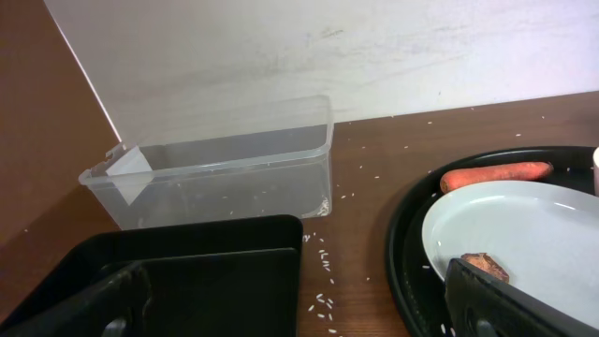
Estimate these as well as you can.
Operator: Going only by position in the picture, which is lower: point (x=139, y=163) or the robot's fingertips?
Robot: In the picture, the robot's fingertips appear lower than point (x=139, y=163).
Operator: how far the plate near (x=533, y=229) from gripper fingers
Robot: The plate near (x=533, y=229) is 30.2 cm away.
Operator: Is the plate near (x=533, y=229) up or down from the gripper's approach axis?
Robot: It's down.
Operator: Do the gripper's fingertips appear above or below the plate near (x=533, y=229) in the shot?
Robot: In the shot, the gripper's fingertips are below the plate near (x=533, y=229).
